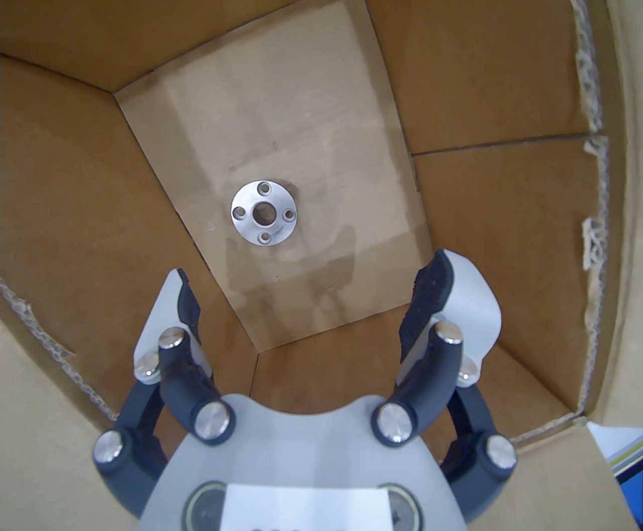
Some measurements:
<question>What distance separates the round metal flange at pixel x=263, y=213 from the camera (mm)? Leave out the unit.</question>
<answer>207</answer>
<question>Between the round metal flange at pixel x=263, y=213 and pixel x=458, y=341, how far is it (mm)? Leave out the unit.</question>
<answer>173</answer>
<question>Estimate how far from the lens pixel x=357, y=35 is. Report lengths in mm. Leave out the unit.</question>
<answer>179</answer>
